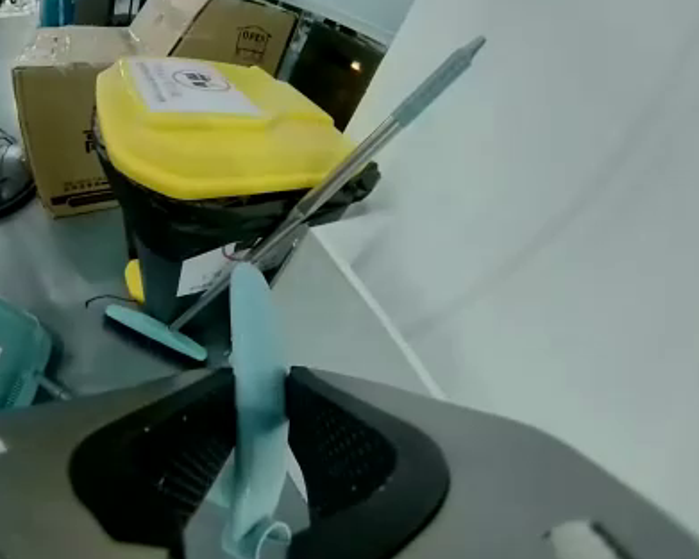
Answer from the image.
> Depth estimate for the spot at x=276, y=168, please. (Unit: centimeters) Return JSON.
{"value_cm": 29.6}
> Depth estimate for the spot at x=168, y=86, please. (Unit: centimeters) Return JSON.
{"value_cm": 23.9}
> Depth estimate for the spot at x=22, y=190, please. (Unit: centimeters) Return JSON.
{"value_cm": 40.7}
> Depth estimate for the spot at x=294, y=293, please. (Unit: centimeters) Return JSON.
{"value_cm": 37.6}
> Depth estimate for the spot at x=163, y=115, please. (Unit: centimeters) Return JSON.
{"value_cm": 20.7}
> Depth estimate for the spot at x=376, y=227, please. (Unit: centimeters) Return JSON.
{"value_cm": 47.9}
